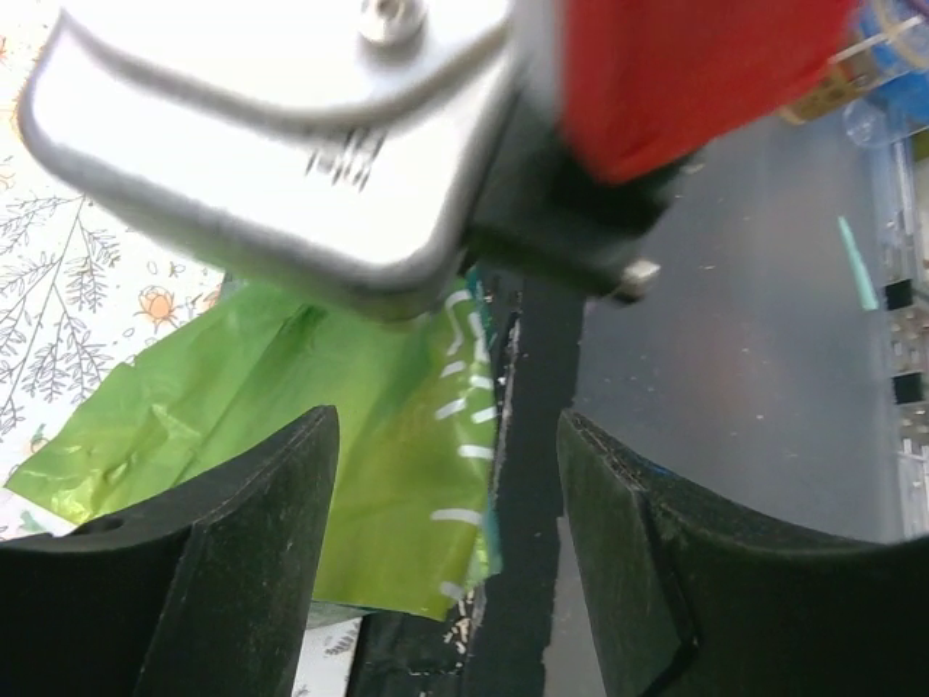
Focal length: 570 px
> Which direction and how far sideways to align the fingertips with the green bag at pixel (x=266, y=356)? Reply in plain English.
The lateral offset of the green bag at pixel (x=266, y=356) from the gripper fingertips is 2.4 inches left.
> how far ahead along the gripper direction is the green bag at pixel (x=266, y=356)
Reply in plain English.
The gripper's remaining advance to be level with the green bag at pixel (x=266, y=356) is 1.5 inches.
